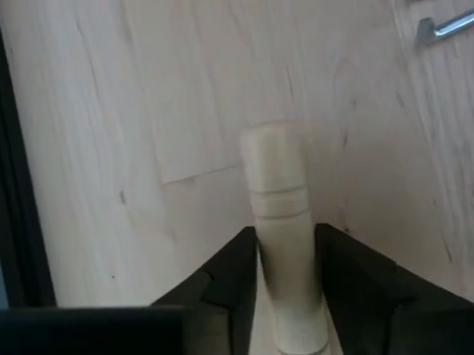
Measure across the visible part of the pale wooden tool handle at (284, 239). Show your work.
Real size: about 1.5 cm
Edges: (261, 243), (313, 236)
Size in pixels = sqrt((313 - 261)^2 + (243 - 236)^2) = 52 px
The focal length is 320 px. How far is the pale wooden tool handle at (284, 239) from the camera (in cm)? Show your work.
Depth = focal length * real size / size in pixels = 320 * 1.5 / 52 = 9.2 cm
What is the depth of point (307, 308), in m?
0.089
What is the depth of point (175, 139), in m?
0.104
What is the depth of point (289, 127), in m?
0.087
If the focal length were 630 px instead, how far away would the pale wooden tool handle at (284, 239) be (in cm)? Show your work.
Depth = focal length * real size / size in pixels = 630 * 1.5 / 52 = 18.2 cm
